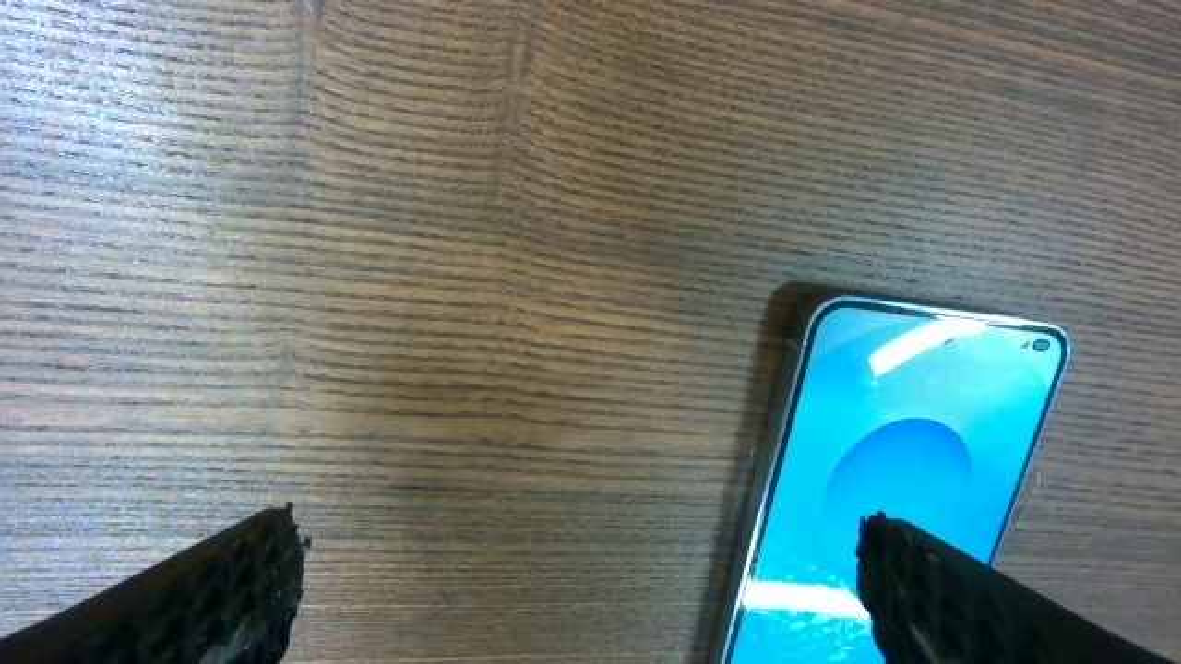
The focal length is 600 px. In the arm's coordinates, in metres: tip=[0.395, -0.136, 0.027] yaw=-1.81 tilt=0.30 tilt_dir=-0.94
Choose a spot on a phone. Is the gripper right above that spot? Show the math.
Phone: at (919, 386)
Spot straight below the gripper: (554, 447)
Gap right in the picture ≈ 0.084 m
Gap up in the picture ≈ 0.012 m
Picture right, in the arm's axes = (cos(yaw), sin(yaw)) = (cos(-1.81), sin(-1.81)) = (-0.237, -0.972)
Picture up, in the arm's axes = (-sin(yaw), cos(yaw)) = (0.972, -0.237)
Move = gap right · picture right + gap up · picture up = 0.084 · (-0.237, -0.972) + 0.012 · (0.972, -0.237) = (-0.008, -0.084) m
Goal = tip + move = (0.395, -0.136) + (-0.008, -0.084) = (0.387, -0.220) m
Distance to move = √((-0.008)² + (-0.084)²) = 0.084 m
Lined up (within 0.02 m)? 0.084 ≥ 0.02, so no
